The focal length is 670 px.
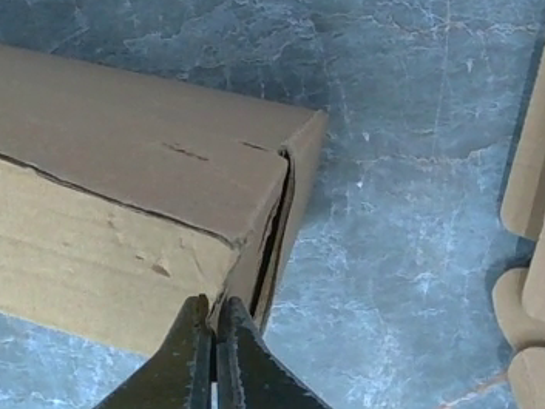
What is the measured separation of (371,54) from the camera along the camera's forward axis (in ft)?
1.08

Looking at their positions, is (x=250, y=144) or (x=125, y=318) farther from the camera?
(x=250, y=144)

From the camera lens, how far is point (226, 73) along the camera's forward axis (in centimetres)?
34.0

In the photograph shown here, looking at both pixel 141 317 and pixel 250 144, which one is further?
pixel 250 144

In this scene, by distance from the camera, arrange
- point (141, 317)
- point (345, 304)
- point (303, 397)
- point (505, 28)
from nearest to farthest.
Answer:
point (303, 397) < point (141, 317) < point (505, 28) < point (345, 304)

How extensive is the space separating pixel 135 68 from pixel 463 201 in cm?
17.9

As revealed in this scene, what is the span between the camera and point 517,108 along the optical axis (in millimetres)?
327

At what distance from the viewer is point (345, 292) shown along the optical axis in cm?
35.1

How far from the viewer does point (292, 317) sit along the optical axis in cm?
35.6

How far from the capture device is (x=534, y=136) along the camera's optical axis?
12.53 inches

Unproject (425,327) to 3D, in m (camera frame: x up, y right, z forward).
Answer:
(-0.064, 0.078, 0.349)

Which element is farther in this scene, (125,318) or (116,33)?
(116,33)

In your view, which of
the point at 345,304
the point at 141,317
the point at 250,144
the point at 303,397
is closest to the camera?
the point at 303,397

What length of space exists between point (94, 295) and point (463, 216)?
8.84 inches

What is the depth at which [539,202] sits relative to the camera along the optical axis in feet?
1.06

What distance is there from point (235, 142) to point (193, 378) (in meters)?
0.12

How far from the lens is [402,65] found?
33.0 centimetres

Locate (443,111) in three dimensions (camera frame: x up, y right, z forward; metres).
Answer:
(0.044, 0.082, 0.331)

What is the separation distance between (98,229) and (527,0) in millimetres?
247

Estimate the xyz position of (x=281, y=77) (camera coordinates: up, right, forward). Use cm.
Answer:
(6.3, 0.4, 33.7)

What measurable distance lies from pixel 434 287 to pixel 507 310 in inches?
1.41

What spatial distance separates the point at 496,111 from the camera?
32.8cm

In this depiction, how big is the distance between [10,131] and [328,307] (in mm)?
217
